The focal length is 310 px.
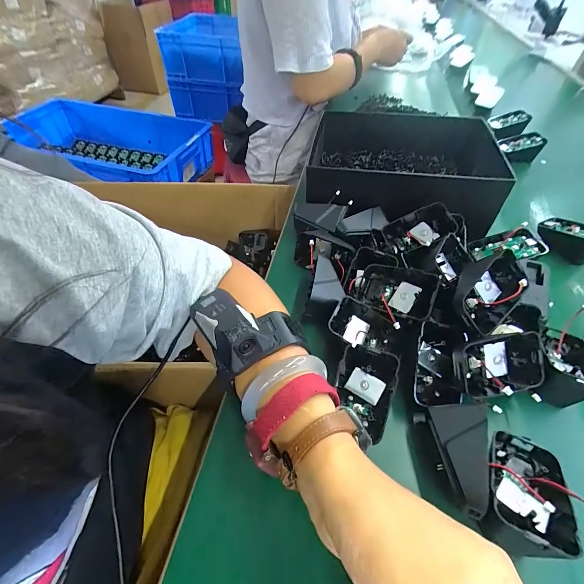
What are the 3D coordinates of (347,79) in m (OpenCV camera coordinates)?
(0.124, -0.472, 0.693)

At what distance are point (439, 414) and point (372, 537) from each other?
11.7 cm

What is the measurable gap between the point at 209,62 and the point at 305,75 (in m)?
0.758

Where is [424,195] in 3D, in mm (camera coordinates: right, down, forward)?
(152, -111, 358)

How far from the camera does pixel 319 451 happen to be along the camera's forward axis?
167mm

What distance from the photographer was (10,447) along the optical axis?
0.133 meters

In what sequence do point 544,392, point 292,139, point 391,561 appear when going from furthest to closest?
point 292,139
point 544,392
point 391,561

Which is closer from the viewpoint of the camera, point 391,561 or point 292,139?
point 391,561

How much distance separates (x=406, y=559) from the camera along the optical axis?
0.428ft

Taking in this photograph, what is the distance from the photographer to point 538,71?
1458mm

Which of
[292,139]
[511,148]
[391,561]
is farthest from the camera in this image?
[292,139]

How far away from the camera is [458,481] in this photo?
0.649 ft

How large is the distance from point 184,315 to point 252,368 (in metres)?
0.069

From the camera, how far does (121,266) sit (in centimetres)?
17.3

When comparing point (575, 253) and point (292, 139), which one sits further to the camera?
point (292, 139)

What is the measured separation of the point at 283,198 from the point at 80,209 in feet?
1.753

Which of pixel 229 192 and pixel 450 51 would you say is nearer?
pixel 229 192

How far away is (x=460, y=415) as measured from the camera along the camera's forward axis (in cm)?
22.0

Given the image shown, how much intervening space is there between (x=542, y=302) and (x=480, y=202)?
0.426 feet

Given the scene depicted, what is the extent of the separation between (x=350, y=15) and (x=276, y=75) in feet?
0.659

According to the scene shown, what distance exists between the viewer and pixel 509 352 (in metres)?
0.249

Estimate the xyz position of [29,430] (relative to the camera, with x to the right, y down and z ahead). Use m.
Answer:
(-0.116, 0.061, 0.137)

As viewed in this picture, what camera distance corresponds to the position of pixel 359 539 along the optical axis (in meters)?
0.137
